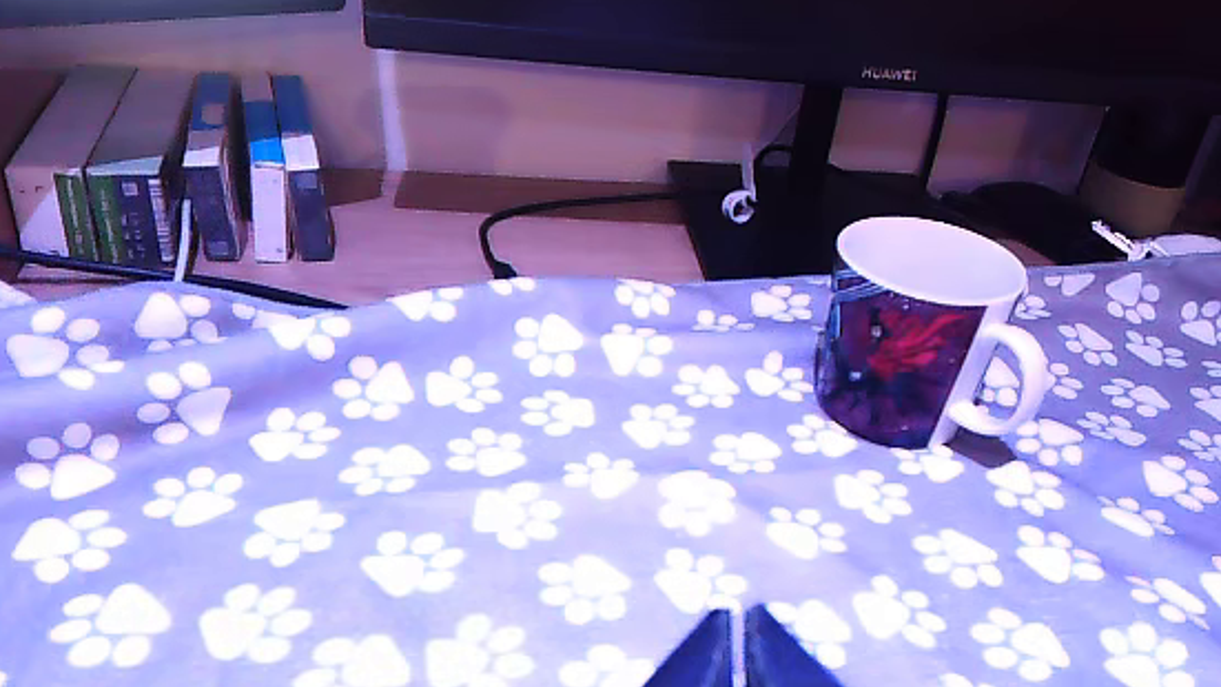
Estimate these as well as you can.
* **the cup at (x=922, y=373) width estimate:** 8.4 centimetres
